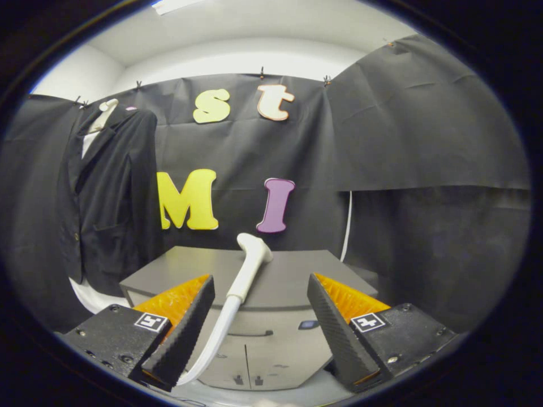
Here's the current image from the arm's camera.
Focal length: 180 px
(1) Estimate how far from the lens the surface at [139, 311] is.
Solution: 6.2 centimetres
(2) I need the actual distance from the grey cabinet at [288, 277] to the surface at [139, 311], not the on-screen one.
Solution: 38.7 centimetres
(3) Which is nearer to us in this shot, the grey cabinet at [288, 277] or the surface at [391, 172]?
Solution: The grey cabinet at [288, 277]
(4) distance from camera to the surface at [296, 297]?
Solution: 31.2 centimetres
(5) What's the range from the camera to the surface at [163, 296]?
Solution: 9.2 centimetres
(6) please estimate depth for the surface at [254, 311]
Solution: 28.2 centimetres
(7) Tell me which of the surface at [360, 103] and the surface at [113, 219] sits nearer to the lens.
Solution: The surface at [113, 219]
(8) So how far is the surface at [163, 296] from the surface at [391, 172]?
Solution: 66.5 centimetres
